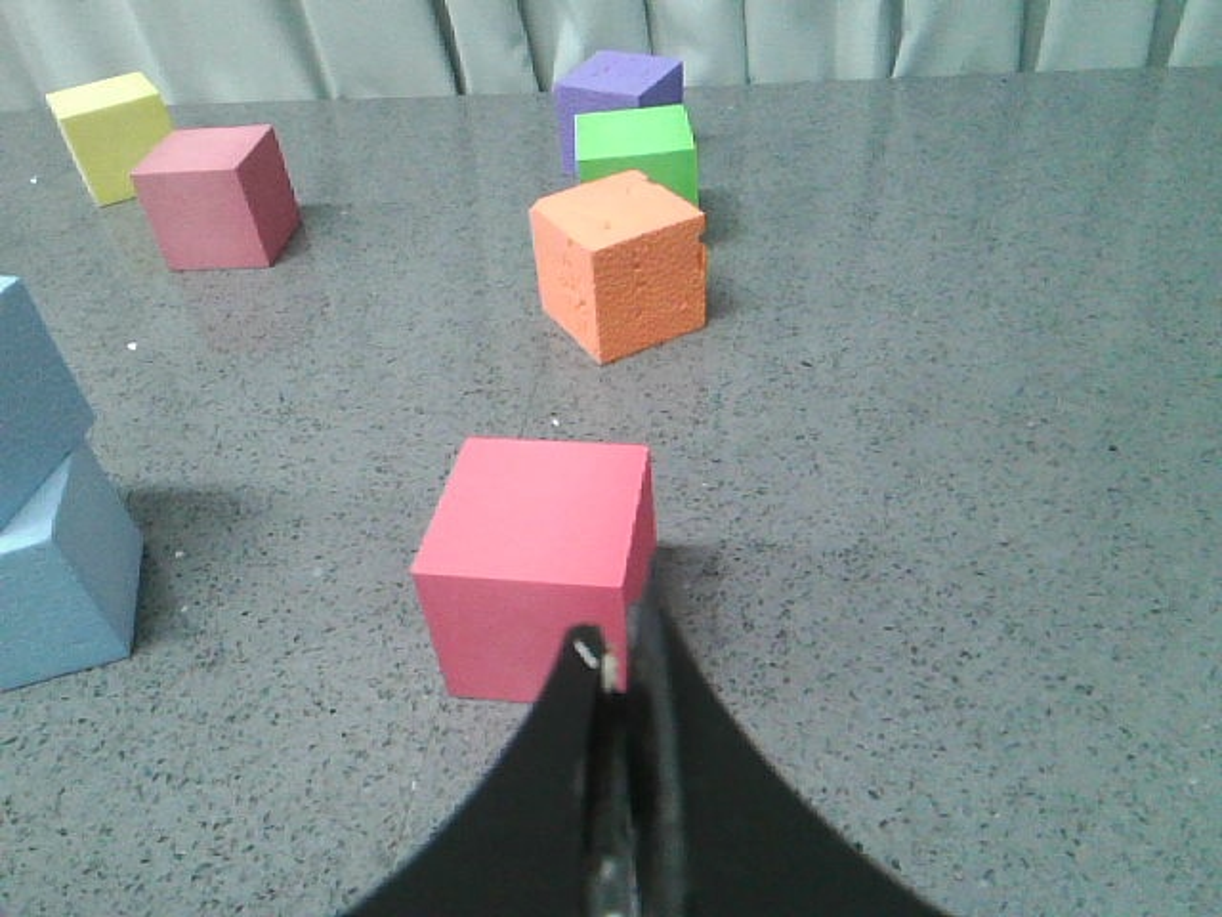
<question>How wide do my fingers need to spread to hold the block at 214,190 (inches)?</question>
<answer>3.3 in.</answer>
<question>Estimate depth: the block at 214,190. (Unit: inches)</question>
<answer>20.2 in.</answer>
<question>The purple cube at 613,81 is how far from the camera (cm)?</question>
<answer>56.4 cm.</answer>
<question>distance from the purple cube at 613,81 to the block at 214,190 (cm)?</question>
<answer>23.6 cm.</answer>
